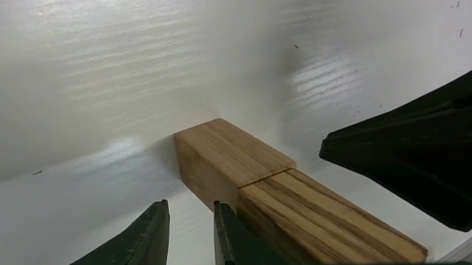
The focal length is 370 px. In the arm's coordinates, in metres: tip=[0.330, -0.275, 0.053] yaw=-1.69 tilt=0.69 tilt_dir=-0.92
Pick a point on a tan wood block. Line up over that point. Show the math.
Tan wood block: pixel (222, 159)
Where the gripper would land: (145, 168)
Gap right in the image ≈ 0.022 m
Gap up in the image ≈ 0.014 m
Image right, in the arm's axes = (cos(yaw), sin(yaw)) = (cos(-1.69), sin(-1.69)) = (-0.119, -0.993)
Image up, in the arm's axes = (-sin(yaw), cos(yaw)) = (0.993, -0.119)
Move = gap right × image right + gap up × image up = 0.022 × (-0.119, -0.993) + 0.014 × (0.993, -0.119) = (0.011, -0.024) m
Target = tip + move = (0.330, -0.275) + (0.011, -0.024) = (0.341, -0.299) m
Distance to move = √(0.011² + (-0.024)²) = 0.026 m
Lined up to begin with (within 0.02 m)? 0.026 ≥ 0.02, so no
